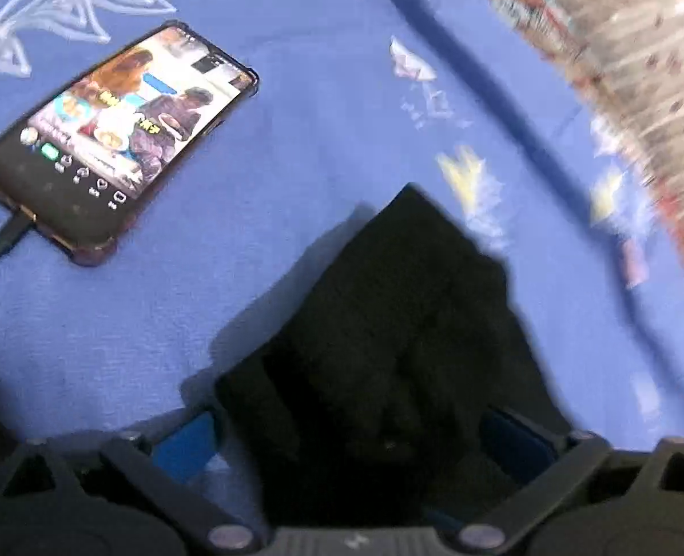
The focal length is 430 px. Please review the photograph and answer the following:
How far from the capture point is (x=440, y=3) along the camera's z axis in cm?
49.6

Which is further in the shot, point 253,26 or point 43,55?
point 253,26

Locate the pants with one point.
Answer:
[392, 329]

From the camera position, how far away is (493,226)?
347mm

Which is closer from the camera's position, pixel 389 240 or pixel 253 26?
pixel 389 240

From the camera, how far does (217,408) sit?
135 millimetres

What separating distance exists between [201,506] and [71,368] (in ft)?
0.28

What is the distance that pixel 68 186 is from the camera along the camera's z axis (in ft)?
0.44

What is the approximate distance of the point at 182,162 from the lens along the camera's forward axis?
6.69 inches

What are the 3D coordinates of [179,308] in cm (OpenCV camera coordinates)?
(-5.9, 1.0, 14.8)

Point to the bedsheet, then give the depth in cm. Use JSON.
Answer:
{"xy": [289, 88], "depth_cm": 24.5}

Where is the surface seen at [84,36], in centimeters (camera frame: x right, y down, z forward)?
(-12.9, -12.4, 16.0)

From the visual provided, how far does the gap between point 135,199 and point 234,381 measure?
0.08m

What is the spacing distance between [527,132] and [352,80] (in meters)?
0.33

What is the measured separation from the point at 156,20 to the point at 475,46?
1.488 feet

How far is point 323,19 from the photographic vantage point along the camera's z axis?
32.7cm

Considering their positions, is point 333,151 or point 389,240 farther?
point 333,151

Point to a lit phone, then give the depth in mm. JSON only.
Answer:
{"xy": [117, 140], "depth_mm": 153}

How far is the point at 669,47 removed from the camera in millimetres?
855

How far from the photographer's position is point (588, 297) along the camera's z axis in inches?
18.91
